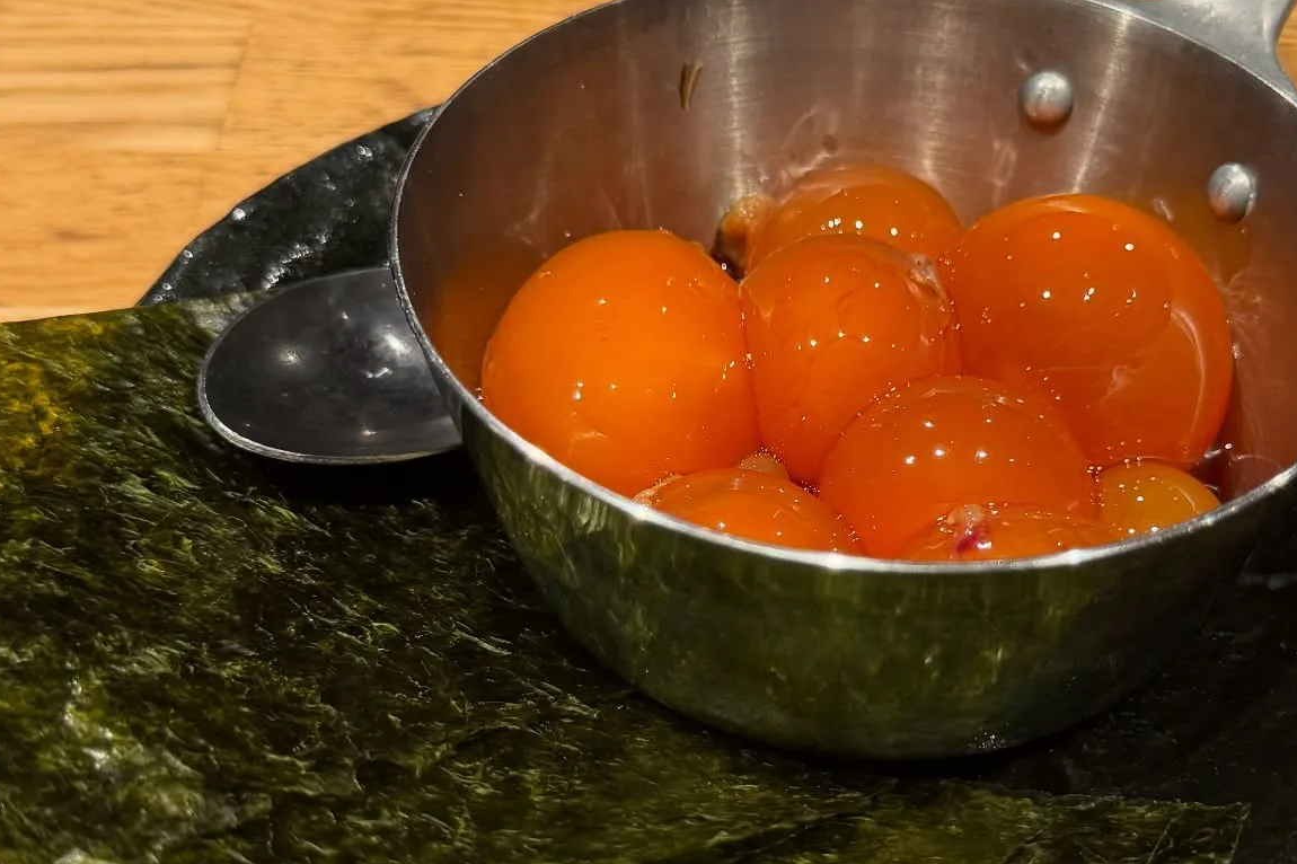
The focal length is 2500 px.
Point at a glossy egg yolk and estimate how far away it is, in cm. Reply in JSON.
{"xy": [1099, 324], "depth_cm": 28.1}
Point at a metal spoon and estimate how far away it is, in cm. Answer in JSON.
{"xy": [361, 325], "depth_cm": 30.2}
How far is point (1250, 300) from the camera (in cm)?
29.5
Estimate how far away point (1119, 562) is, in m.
0.243
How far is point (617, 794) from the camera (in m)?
0.262
